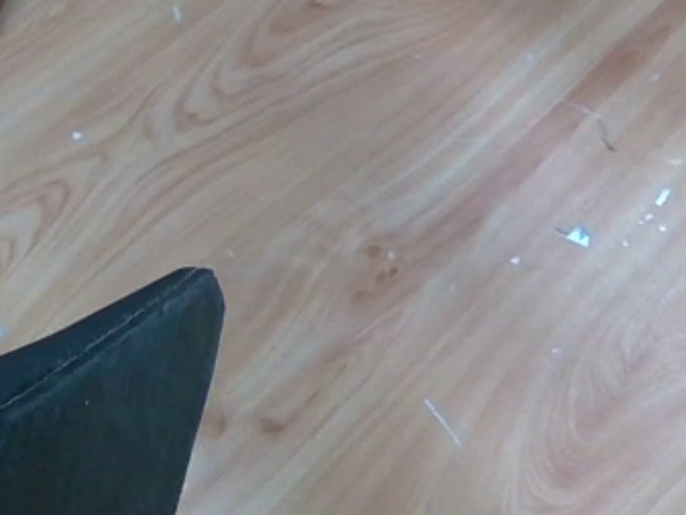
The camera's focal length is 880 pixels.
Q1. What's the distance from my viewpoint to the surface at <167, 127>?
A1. ~36.8 centimetres.

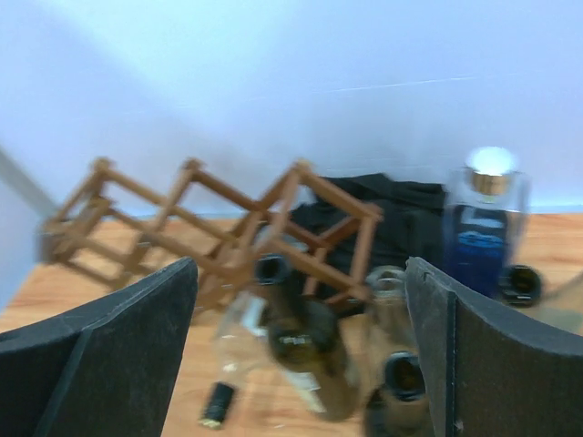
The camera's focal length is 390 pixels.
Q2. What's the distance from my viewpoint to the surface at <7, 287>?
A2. ~82.0 centimetres.

